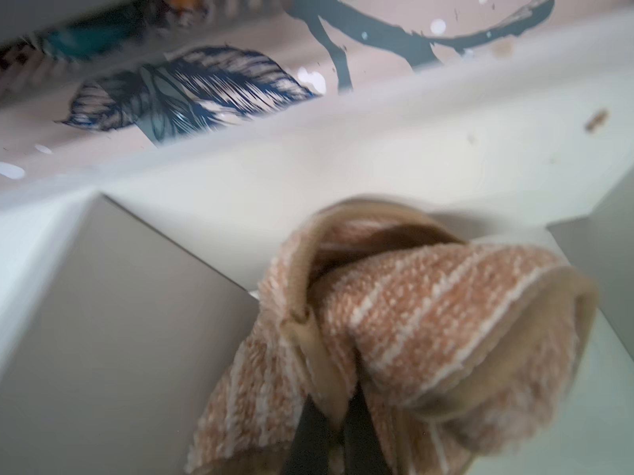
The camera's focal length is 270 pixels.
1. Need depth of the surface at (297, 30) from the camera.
0.307 metres
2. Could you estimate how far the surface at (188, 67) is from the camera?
0.330 metres
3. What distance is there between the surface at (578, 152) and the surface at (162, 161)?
0.136 metres
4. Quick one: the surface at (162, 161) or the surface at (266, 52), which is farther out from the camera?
the surface at (266, 52)
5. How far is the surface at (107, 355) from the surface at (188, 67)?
0.349 metres
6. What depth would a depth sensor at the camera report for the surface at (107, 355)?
0.078 metres
